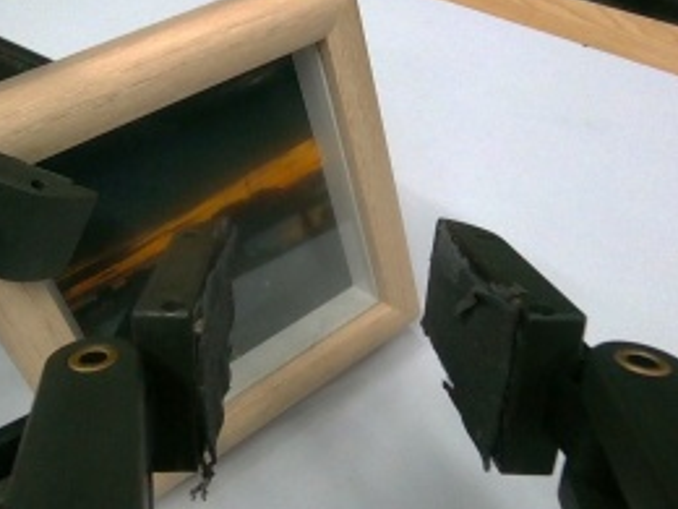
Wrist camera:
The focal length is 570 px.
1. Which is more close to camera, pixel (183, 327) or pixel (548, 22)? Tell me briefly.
It looks like pixel (183, 327) is nearer.
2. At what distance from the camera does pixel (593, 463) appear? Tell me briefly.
Somewhere near 6.9 cm.
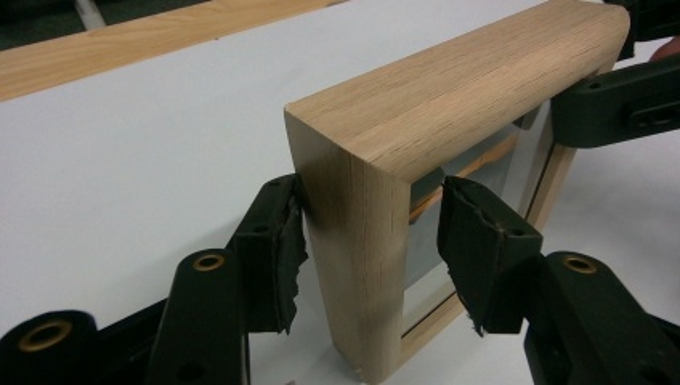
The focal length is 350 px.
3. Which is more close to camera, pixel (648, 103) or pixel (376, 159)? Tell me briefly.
It looks like pixel (376, 159) is nearer.
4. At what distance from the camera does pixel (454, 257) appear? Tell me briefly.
Somewhere near 8.8 cm.
